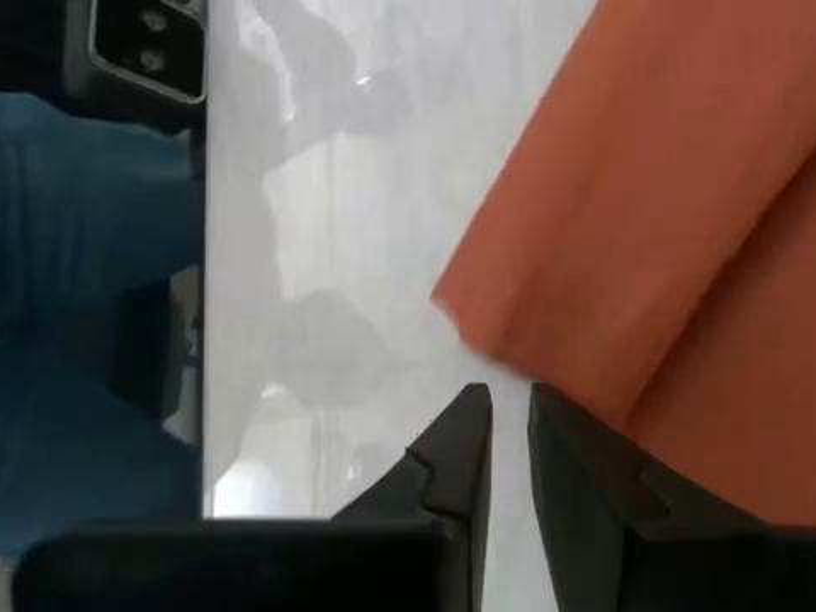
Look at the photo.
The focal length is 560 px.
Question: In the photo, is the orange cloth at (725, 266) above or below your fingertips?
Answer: The orange cloth at (725, 266) appears above the fingertips in the photo.

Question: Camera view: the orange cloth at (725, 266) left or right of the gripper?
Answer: The orange cloth at (725, 266)? right.

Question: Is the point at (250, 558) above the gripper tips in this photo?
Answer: No.

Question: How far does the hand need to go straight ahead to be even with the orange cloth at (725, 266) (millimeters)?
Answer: Something like 9 millimetres.

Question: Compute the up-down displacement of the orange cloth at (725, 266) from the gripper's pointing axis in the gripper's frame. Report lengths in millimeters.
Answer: Looks like 26 millimetres up.

